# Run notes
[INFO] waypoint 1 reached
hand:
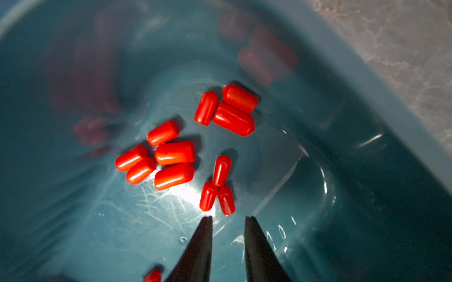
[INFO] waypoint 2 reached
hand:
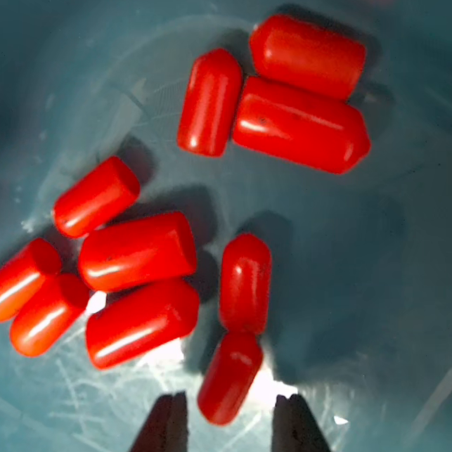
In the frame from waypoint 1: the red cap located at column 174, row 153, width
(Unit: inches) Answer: 0.5
